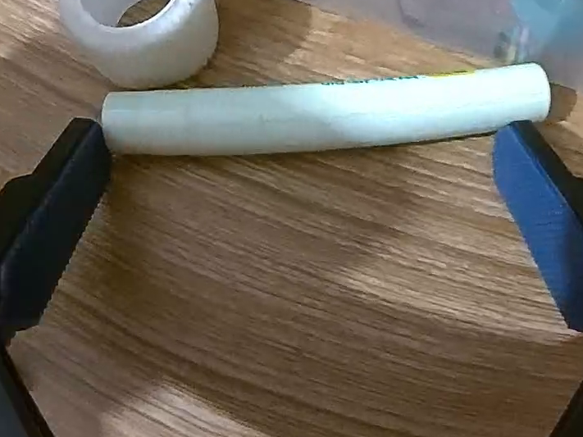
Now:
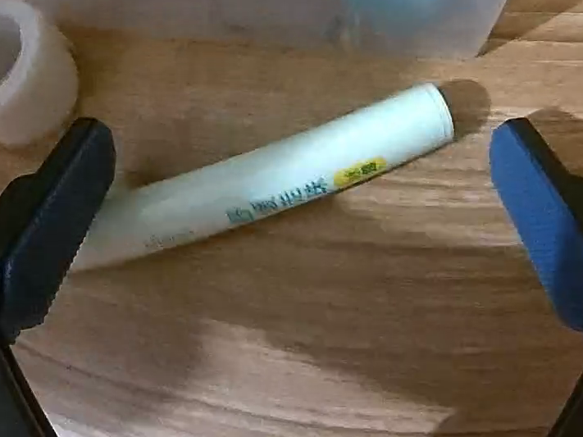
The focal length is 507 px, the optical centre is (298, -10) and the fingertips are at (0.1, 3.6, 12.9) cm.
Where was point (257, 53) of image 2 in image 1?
[420, 48]
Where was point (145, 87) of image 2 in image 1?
[293, 55]
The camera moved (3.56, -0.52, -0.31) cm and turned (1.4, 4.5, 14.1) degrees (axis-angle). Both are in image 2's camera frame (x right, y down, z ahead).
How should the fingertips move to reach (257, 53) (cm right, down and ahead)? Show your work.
Same point in image 1: (420, 48)
Lens distortion: small
With the camera's turn undone = (420, 48) rotated by (-1.4, -4.5, -14.1) degrees = (391, 33)
Disparity in x = 391 - 257 = 134 px
Pixels from centre = 391 - 298 = 93 px
Depth = (focal length * move right - pixels from centre * move ahead) / disparity = (507 * 3.56 - 93 * (-0.31)) / 134 = (1804.92 - (-28.83)) / 134 = 1833.75 / 134 = 13.7 cm
Right of the camera = (x - centre x) * depth / focal length = (257 - 298) * 13.7 / 507 = -1.1 cm
Down from the camera = (y - centre y) * depth / focal length = (53 - (-10)) * 13.7 / 507 = 1.7 cm
From the fingertips = (right, down, depth) - fingertips = (-1.1, 1.7, 13.7) - (0.1, 3.6, 12.9) = (-1.2, -1.9, 0.8) cm
If I closed now, would that point be between the fingertips? maybe
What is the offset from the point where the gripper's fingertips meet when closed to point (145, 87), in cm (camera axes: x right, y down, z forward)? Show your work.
Same point in image 1: (293, 55)
Lens distortion: small
With the camera's turn undone = (293, 55) rotated by (-1.4, -4.5, -14.1) degrees = (271, 72)
Disparity in x = 271 - 145 = 126 px
Pixels from centre = 271 - 298 = -27 px
Depth = (focal length * move right - pixels from centre * move ahead) / disparity = (507 * 3.56 - (-27) * (-0.31)) / 126 = (1804.92 - 8.37) / 126 = 1796.55 / 126 = 14.3 cm
Right of the camera: about -4.5 cm
Down from the camera: about 2.8 cm
From the fingertips = (right, down, depth) - fingertips = (-4.5, 2.8, 14.3) - (0.1, 3.6, 12.9) = (-4.6, -0.8, 1.4) cm
If I closed now, would that point be between the fingertips? maybe
